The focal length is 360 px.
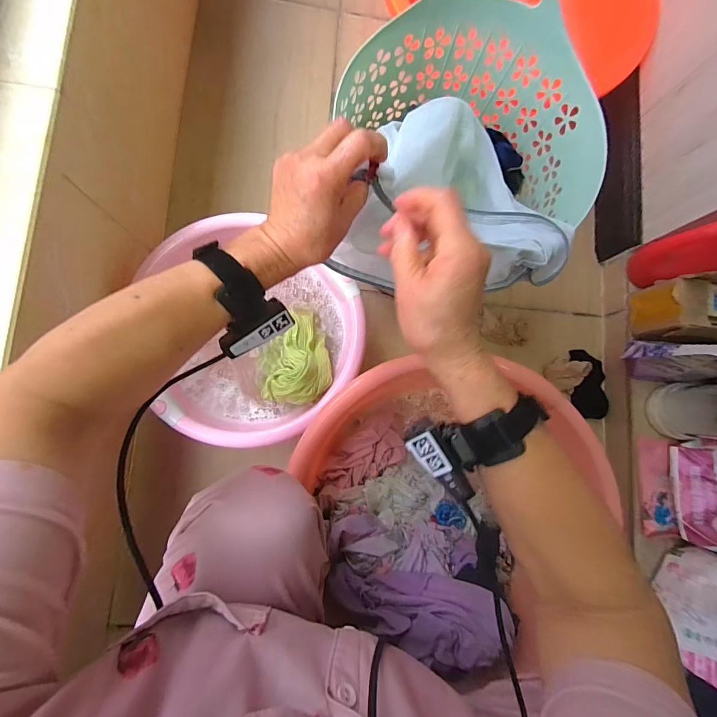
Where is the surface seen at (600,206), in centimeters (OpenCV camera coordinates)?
(51.0, -32.1, 76.9)

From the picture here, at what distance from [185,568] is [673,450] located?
803 millimetres

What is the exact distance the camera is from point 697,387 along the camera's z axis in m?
0.617

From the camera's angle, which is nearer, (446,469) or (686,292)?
(446,469)

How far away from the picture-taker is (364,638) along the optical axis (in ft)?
0.917

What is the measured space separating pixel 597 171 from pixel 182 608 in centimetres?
64.1

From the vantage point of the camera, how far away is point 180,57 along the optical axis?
0.698 meters

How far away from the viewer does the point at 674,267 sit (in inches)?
24.25

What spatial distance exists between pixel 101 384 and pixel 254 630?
19.3 cm

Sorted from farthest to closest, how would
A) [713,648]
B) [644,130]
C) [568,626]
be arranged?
1. [644,130]
2. [713,648]
3. [568,626]

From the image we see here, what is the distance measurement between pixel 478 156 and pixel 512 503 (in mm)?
450

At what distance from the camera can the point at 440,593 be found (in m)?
0.490

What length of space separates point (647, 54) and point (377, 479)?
3.104 feet

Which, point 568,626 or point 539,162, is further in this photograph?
point 539,162

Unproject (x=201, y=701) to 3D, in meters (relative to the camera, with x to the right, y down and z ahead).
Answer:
(-0.082, 0.180, 0.191)

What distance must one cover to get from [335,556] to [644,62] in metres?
1.063

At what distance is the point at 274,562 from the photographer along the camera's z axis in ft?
0.980

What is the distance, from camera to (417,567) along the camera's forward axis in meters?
0.523

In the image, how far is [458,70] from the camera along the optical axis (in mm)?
549

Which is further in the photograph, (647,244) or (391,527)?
(647,244)

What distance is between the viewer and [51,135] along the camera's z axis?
37.7 centimetres

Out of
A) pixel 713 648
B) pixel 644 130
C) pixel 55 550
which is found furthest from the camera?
pixel 644 130

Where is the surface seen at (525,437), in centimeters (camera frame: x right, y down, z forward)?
(12.2, 5.7, 26.5)
